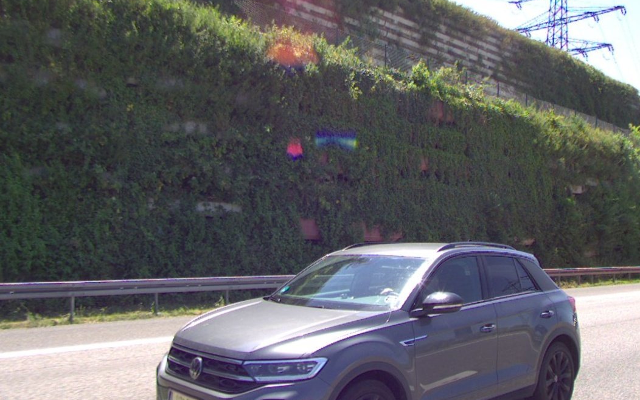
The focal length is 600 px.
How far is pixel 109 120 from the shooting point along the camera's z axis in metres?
16.9

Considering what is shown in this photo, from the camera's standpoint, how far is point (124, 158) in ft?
55.6

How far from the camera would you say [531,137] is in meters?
33.2

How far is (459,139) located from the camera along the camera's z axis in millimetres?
28543

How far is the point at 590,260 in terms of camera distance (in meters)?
33.8

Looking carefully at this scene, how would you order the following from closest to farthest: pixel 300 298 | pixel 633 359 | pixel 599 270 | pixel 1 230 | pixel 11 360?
pixel 300 298 < pixel 11 360 < pixel 633 359 < pixel 1 230 < pixel 599 270

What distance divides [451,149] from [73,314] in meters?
19.6

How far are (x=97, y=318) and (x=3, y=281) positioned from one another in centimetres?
290

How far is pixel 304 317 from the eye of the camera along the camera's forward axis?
4.48 m

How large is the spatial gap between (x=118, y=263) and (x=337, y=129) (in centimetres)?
1018

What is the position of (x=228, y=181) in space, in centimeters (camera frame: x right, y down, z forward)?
(-282, -54, 1844)

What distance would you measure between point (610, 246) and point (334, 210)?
22537 millimetres

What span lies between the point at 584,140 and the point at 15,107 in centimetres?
3276

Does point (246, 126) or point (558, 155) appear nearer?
point (246, 126)

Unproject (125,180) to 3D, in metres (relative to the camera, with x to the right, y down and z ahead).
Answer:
(-5.42, -0.52, 16.64)

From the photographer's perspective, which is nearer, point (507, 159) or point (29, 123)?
point (29, 123)

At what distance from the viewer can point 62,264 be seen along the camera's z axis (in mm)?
14596

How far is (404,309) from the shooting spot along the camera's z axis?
14.1 ft

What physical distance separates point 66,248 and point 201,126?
6.15 m

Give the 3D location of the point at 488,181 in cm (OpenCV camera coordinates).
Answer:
(801, -82, 2945)

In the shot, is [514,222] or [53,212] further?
[514,222]

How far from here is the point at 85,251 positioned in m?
15.2

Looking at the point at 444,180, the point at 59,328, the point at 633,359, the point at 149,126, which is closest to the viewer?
the point at 633,359
